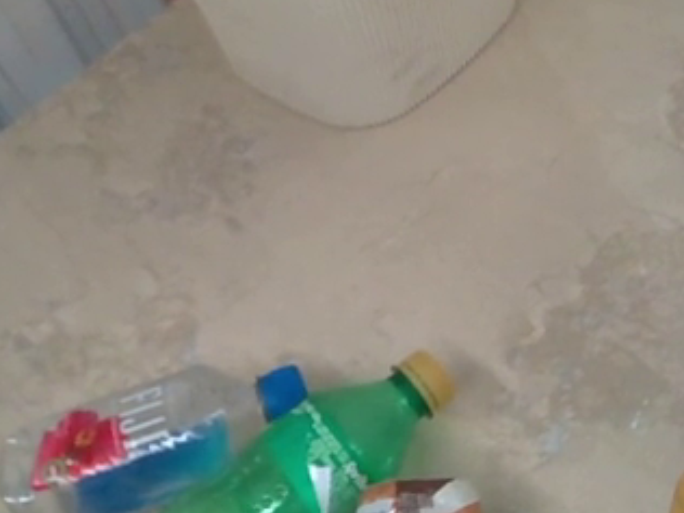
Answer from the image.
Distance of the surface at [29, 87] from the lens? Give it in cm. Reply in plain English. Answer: Approximately 81 cm.
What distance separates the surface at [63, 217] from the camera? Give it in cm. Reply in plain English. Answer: Depth: 64 cm.
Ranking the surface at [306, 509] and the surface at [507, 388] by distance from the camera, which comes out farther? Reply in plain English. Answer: The surface at [507, 388], I'd say.
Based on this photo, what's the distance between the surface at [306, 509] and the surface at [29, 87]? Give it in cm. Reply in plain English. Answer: It comes to 57 cm.
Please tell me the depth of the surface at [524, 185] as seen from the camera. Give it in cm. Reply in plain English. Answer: That's 54 cm.
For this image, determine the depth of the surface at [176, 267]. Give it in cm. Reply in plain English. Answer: 58 cm or so.
